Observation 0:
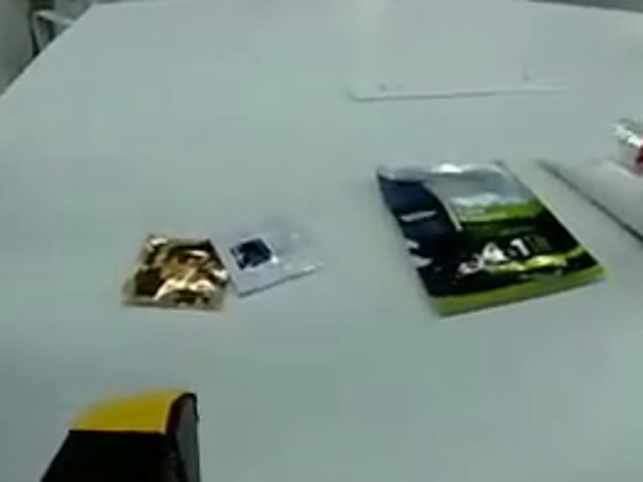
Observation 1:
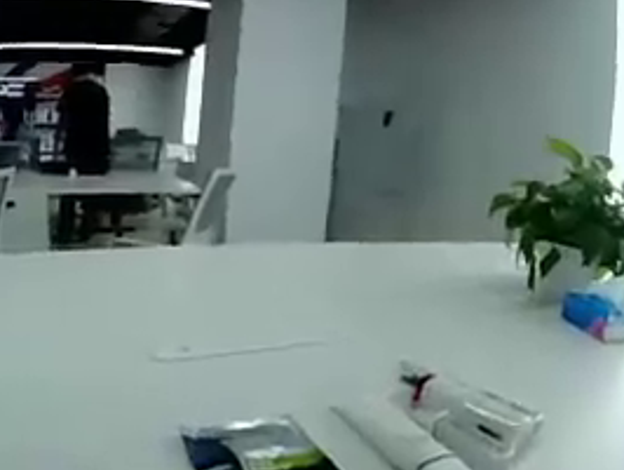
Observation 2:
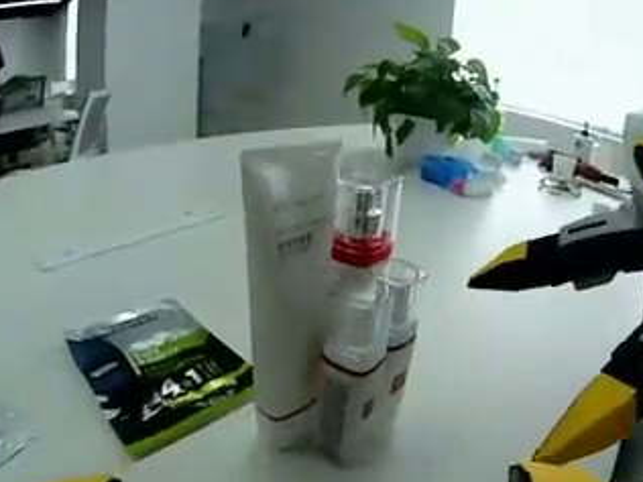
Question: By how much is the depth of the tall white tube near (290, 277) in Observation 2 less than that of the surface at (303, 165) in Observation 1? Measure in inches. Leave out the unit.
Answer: 124.9

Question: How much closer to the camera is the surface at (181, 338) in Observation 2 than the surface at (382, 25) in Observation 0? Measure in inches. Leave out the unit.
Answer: 18.0

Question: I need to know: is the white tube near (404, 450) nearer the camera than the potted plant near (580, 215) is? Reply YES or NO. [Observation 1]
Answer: YES.

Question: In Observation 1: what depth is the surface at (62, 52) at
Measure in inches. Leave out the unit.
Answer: 206.5

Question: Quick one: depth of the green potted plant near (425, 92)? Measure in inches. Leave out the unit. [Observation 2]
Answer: 37.4

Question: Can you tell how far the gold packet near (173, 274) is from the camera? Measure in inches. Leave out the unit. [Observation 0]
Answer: 12.7

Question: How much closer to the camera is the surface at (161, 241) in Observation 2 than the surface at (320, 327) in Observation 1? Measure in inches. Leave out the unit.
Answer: 7.9

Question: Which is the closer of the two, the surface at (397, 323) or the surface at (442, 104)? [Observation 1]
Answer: surface at (397, 323)

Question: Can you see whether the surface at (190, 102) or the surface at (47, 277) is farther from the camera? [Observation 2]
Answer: surface at (190, 102)

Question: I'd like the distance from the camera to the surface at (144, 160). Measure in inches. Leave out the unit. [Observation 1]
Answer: 151.0

